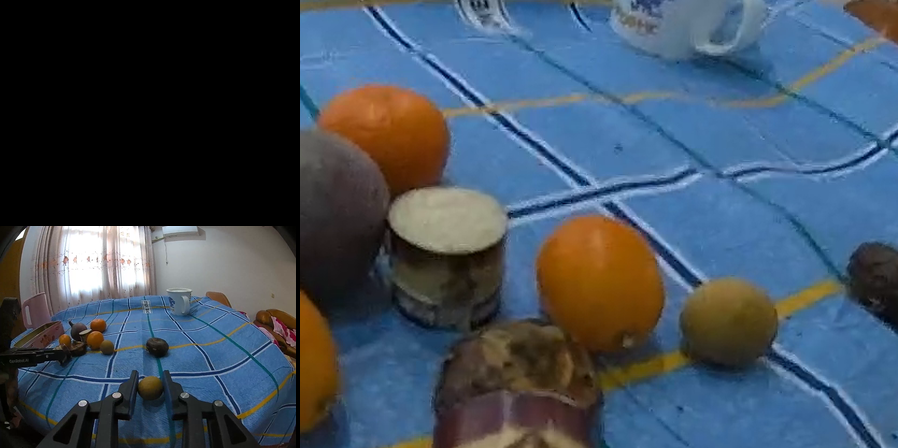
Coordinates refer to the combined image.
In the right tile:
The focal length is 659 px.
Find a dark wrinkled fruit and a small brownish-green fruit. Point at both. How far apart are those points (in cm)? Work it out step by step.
Dark wrinkled fruit: pixel (892, 284), depth ~ 21.8 cm
Small brownish-green fruit: pixel (728, 321), depth ~ 18.3 cm
Offset across the image ~ 8.1 cm
Depth offset = 21.8 - 18.3 = 3.5 cm
Straight-line distance = sqrt(offset across the image**2 + depth offset**2) = sqrt(8.1**2 + 3.5**2) = 8.8 cm
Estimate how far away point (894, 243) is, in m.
0.278
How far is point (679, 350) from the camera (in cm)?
19.3
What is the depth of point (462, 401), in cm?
13.4
